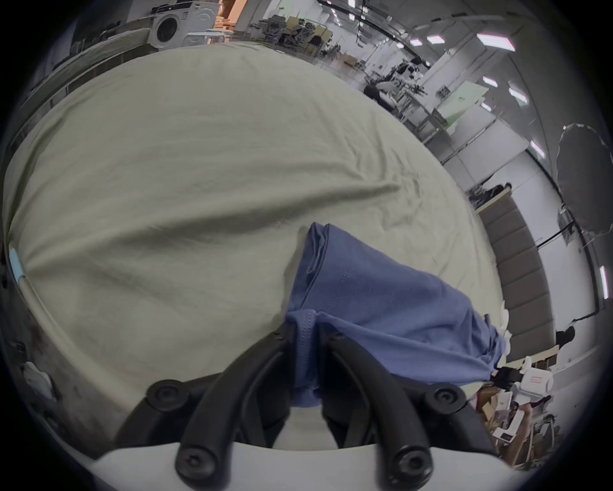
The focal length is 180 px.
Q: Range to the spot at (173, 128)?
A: 121 mm.
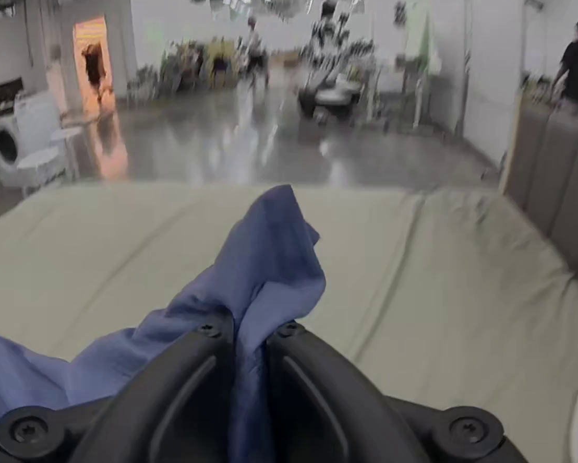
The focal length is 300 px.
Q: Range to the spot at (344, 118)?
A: 3706 mm.
